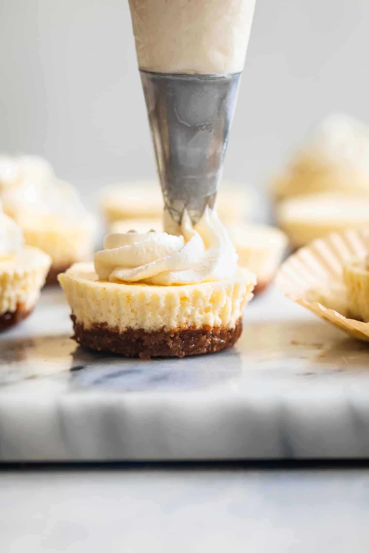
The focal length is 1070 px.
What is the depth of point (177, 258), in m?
0.352
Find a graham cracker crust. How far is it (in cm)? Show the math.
Location: (155, 339)
Edge pixels: (74, 338), (235, 341)
Size in the image = √((235 − 74)² + (341 − 338)²) = 161 px
Actual size ≈ 5.4 cm
Distance from the camera = focal length × actual size / size in the image = 1070 × 5.4 / 161 = 35.9 cm
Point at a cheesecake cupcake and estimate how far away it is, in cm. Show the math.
Location: (160, 292)
Edge pixels: (70, 305), (254, 277)
Size in the image = √((254 − 70)² + (305 − 277)²) = 186 px
Actual size ≈ 6.2 cm
Distance from the camera = focal length × actual size / size in the image = 1070 × 6.2 / 186 = 35.7 cm
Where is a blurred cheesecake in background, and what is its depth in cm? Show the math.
Location: (245, 240)
Edge pixels: (115, 220), (281, 255)
Size in the image = √((281 − 115)² + (255 − 220)²) = 170 px
Actual size ≈ 7.9 cm
Distance from the camera = focal length × actual size / size in the image = 1070 × 7.9 / 170 = 49.7 cm
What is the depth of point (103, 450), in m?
0.318
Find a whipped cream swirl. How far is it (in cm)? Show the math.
Location: (170, 255)
Edge pixels: (94, 262), (234, 248)
Size in the image = √((234 − 94)² + (262 − 248)²) = 141 px
Actual size ≈ 4.7 cm
Distance from the camera = focal length × actual size / size in the image = 1070 × 4.7 / 141 = 35.7 cm
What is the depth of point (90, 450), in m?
0.317
